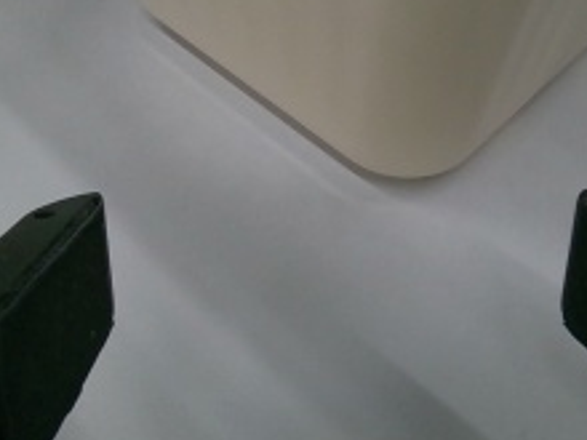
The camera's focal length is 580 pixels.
Q: Depth-wise, the point at (297, 425) or the point at (486, 292): which comes first?
A: the point at (297, 425)
Q: Point to the cream tray, then give the depth in mm. If something is missing from the image, reply "n/a".
A: (390, 36), 117 millimetres
Q: Find the depth of the point at (404, 161). Use mm. A rough figure will do.
A: 151 millimetres
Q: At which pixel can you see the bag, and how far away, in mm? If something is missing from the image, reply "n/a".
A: n/a
